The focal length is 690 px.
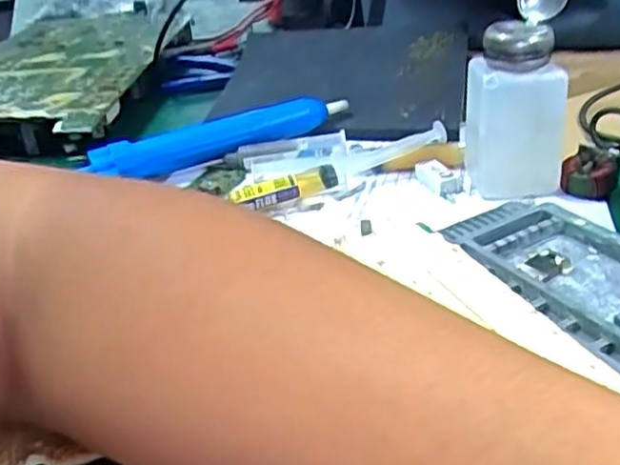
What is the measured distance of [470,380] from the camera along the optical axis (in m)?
0.15

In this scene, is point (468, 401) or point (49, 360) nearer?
point (468, 401)

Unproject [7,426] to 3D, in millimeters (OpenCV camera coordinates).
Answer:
(-98, 63, 229)

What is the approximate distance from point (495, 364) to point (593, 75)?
1.439ft

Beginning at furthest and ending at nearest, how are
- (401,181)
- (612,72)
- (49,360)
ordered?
(612,72), (401,181), (49,360)

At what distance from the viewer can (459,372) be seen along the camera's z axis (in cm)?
15.5

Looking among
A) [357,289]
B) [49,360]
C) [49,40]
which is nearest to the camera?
[357,289]

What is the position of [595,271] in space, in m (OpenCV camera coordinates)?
(0.151, 0.020, 0.360)

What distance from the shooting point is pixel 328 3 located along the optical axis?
2.559 feet

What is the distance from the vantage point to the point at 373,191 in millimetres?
469

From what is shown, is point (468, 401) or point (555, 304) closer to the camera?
point (468, 401)

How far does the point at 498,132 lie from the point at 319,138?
142mm

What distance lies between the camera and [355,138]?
20.70 inches

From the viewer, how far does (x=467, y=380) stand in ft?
0.50

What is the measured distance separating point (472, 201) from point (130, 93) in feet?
1.08

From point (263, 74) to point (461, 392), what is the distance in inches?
20.91

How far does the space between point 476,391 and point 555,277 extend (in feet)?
0.73

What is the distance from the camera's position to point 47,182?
226 millimetres

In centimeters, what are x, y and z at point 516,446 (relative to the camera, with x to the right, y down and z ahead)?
(4.2, 4.3, 13.9)

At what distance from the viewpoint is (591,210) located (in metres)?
0.43

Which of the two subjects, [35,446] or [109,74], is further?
[109,74]

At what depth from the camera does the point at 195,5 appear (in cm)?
83.5

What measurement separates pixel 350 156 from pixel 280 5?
0.48 m
